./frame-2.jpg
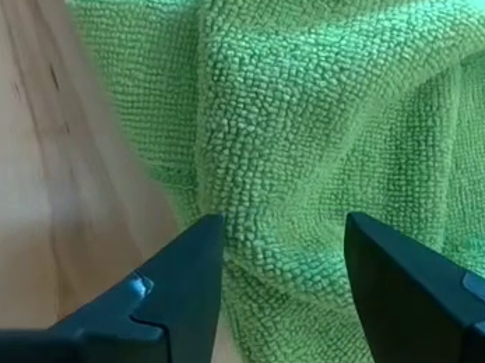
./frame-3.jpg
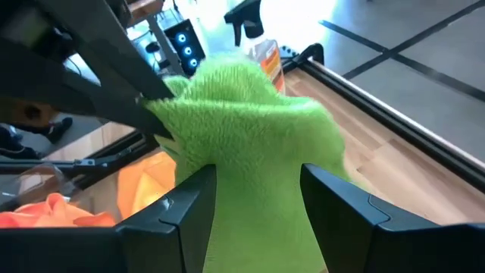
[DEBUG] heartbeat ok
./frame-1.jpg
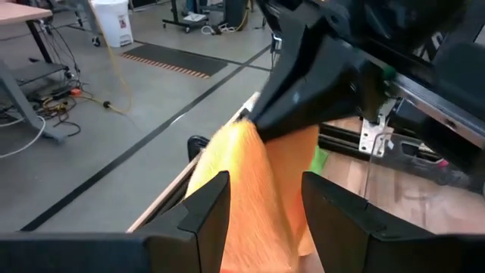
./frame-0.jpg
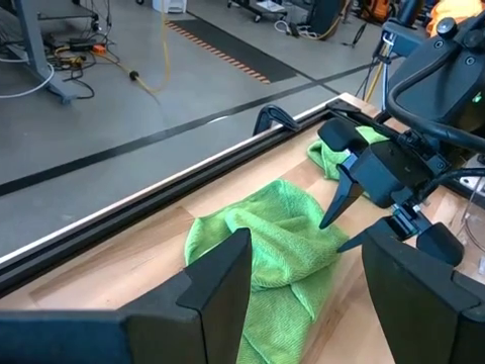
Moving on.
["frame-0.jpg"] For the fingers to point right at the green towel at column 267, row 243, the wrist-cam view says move down.
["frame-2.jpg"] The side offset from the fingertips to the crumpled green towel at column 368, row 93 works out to 1.9 cm to the right.
